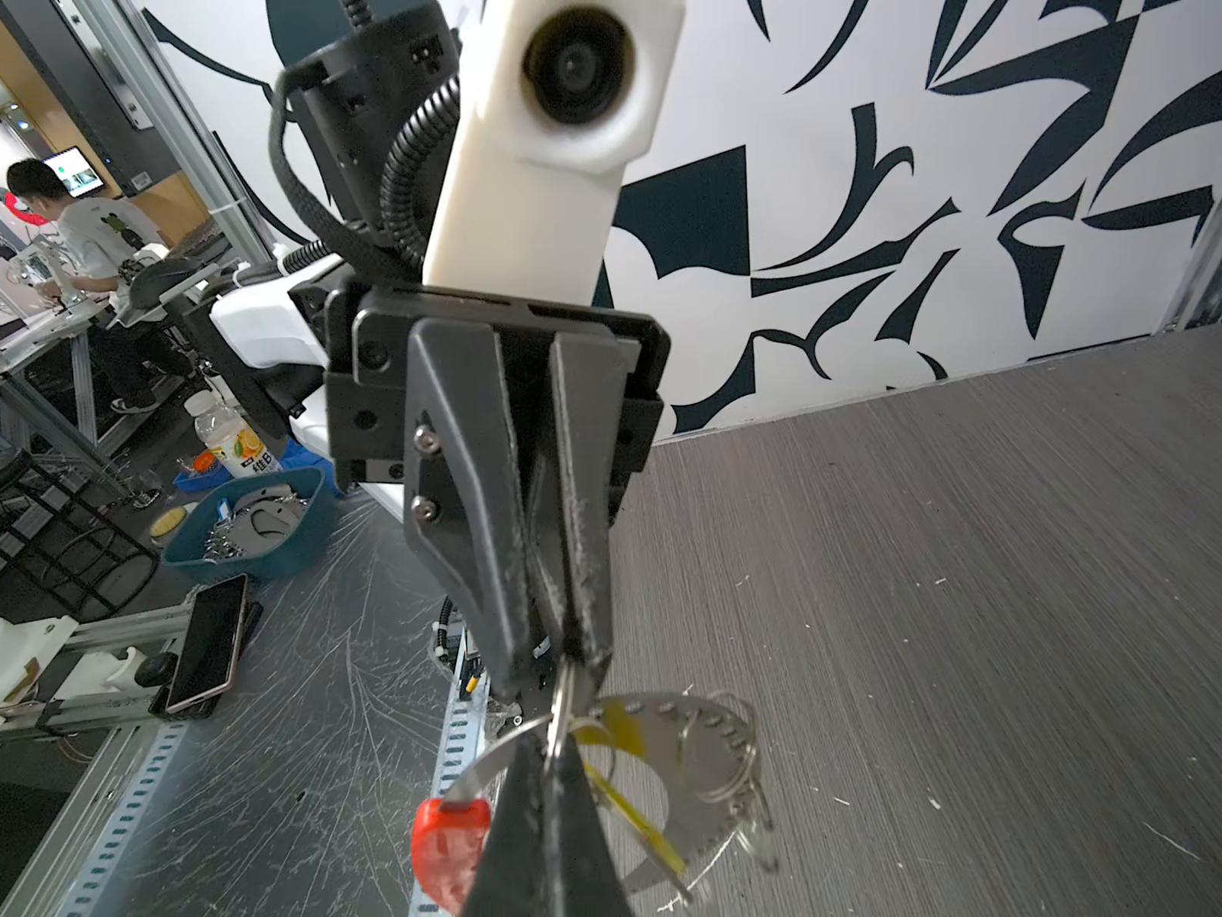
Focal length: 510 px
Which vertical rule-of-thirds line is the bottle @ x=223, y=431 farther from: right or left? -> Right
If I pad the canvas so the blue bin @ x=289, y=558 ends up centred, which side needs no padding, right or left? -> Right
